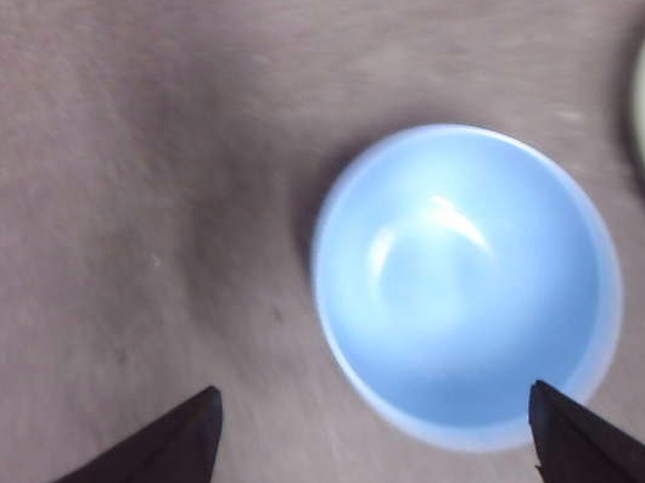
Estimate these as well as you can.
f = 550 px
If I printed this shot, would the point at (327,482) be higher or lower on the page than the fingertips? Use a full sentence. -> The point at (327,482) is lower in the shot.
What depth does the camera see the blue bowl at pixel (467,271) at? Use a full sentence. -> Measured from the camera, the blue bowl is 0.287 metres away.
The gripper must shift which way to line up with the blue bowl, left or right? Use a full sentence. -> To center on the blue bowl, the arm must translate right.
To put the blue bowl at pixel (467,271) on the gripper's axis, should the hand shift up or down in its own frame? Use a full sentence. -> For pointing at the blue bowl at pixel (467,271), the required vertical shift in the tool frame is down.
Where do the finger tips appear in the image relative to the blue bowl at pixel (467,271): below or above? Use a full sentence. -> The finger tips appear below the blue bowl at pixel (467,271) in the image.
